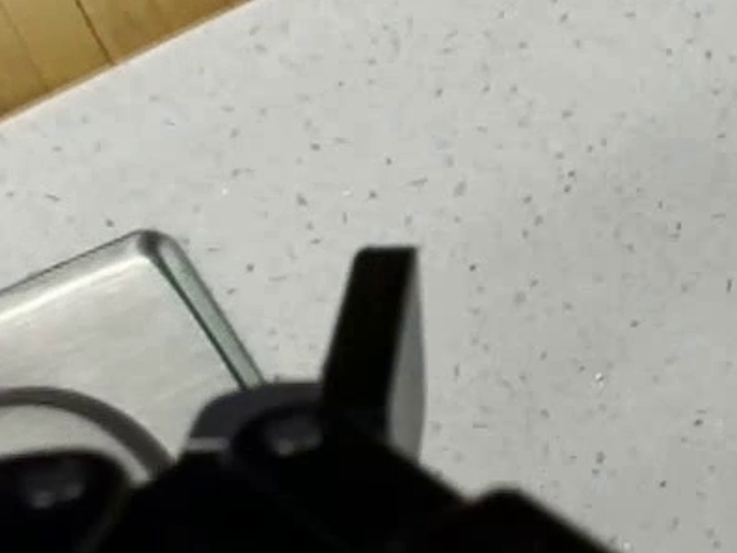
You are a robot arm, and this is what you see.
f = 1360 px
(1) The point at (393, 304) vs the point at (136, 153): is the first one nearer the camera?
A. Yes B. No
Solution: A. Yes
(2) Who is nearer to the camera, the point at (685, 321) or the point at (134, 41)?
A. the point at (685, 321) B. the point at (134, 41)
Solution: A. the point at (685, 321)
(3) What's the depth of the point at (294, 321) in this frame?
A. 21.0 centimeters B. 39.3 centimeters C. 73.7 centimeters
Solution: B. 39.3 centimeters
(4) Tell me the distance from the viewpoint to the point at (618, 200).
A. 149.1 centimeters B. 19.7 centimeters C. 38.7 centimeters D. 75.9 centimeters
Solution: C. 38.7 centimeters
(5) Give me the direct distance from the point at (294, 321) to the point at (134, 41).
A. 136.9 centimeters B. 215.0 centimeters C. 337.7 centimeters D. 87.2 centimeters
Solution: D. 87.2 centimeters
